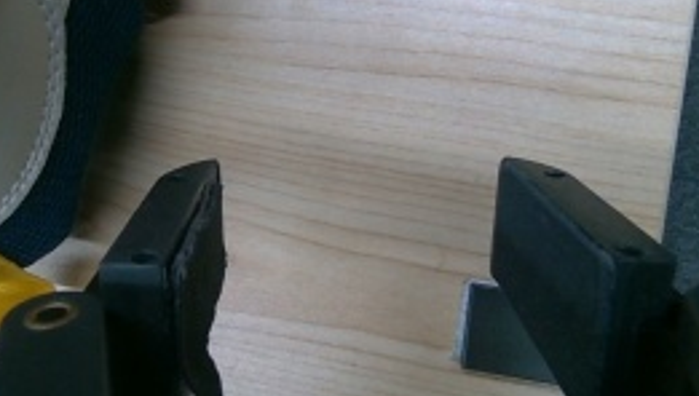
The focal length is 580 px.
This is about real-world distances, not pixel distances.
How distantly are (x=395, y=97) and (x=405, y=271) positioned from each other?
0.146 feet

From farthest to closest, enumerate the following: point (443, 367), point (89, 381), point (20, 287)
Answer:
point (443, 367)
point (20, 287)
point (89, 381)

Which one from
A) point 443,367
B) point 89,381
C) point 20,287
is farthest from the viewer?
point 443,367

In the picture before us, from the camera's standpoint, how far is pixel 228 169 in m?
0.154

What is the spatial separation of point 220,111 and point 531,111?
0.263 feet

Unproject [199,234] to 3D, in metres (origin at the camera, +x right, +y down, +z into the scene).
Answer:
(-0.022, 0.005, 0.084)

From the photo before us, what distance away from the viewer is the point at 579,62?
0.146 meters

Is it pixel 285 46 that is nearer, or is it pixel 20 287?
pixel 20 287

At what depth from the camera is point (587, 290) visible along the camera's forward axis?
0.077m

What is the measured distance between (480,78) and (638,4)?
0.042 m

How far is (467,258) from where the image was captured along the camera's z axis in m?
0.147

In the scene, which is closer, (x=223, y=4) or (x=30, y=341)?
(x=30, y=341)

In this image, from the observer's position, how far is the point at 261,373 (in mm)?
151

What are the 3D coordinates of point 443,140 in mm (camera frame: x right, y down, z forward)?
(23, -15, 149)

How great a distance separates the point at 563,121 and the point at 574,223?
0.073 m

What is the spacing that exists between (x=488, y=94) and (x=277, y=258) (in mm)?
68

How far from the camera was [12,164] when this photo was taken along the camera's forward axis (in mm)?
96

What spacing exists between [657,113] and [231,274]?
113 mm

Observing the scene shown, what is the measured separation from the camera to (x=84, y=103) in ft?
0.369

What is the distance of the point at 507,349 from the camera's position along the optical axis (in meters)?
0.143

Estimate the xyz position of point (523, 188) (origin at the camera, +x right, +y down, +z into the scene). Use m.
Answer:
(0.027, -0.002, 0.093)

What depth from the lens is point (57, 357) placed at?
0.060 meters
